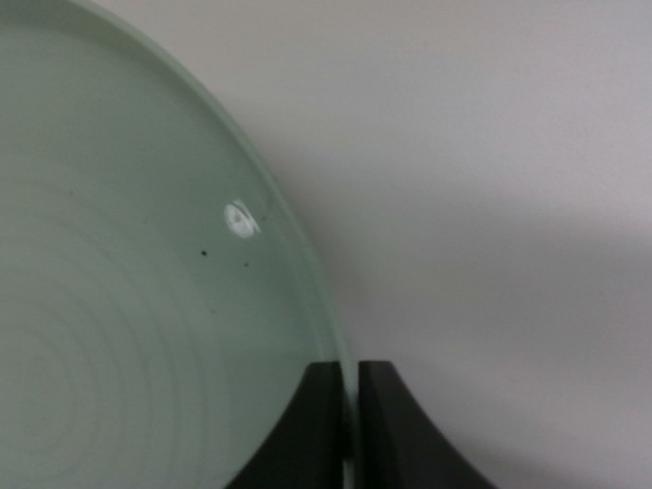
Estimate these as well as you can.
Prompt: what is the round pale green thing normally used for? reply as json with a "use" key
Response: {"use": "holding or serving food"}

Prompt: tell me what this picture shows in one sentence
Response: a close-up of two dark gripper fingers at the edge of a pale green round dish on a plain whitish surface.

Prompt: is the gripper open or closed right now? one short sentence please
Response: it's nearly closed, with the fingers on either side of a thin rim.

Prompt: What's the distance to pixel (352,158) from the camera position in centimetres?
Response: 14.3 cm

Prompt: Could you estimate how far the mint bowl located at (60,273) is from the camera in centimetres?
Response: 13.3 cm

